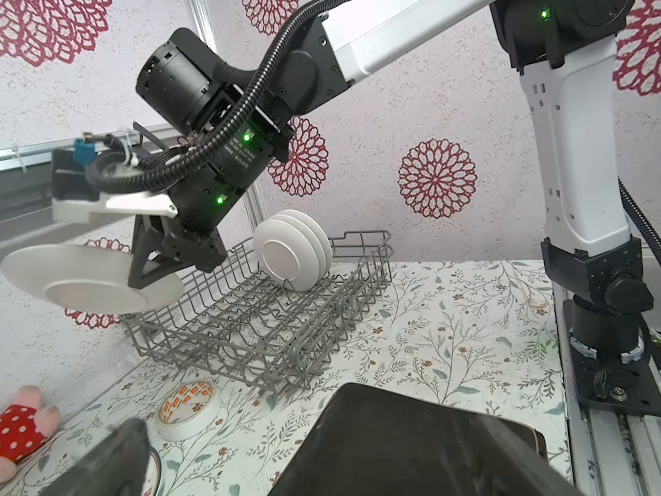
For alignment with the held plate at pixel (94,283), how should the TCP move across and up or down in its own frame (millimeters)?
Shift 223 millimeters left and 105 millimeters down.
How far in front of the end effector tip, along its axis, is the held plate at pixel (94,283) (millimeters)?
237 millimeters forward.
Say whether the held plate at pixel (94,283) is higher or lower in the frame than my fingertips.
The held plate at pixel (94,283) is higher in the frame.
